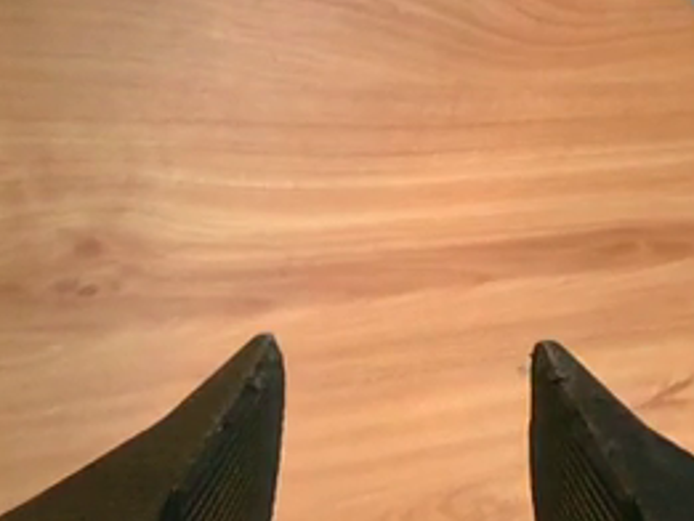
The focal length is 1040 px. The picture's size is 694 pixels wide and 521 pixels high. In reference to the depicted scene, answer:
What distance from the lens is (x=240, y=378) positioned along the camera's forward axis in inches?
5.09

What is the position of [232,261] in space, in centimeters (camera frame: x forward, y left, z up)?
(23.7, 2.6, 0.0)

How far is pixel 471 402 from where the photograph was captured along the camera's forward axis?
0.977 ft

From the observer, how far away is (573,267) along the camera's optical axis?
0.277m

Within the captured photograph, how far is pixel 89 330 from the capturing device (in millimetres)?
235

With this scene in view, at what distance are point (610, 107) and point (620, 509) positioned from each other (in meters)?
0.174

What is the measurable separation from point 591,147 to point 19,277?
0.447 feet

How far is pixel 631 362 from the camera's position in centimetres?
31.2

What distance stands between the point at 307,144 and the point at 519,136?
0.053 meters

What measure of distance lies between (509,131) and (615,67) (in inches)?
1.15

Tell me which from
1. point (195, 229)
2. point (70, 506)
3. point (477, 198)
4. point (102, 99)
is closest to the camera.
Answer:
point (70, 506)

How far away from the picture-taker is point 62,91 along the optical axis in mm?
199

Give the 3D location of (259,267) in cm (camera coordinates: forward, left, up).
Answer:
(24.1, 2.0, -0.1)

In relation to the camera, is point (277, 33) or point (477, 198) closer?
point (277, 33)

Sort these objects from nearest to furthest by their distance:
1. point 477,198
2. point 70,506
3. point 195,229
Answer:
1. point 70,506
2. point 195,229
3. point 477,198

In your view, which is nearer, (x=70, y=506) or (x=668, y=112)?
(x=70, y=506)

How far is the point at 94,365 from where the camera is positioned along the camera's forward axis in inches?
9.52

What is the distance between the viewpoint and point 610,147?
0.837 ft

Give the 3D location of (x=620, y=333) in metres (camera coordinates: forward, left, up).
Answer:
(0.302, -0.081, -0.021)

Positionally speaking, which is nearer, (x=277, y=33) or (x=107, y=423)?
(x=277, y=33)

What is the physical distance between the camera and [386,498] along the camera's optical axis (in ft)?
1.019

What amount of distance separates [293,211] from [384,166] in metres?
0.023
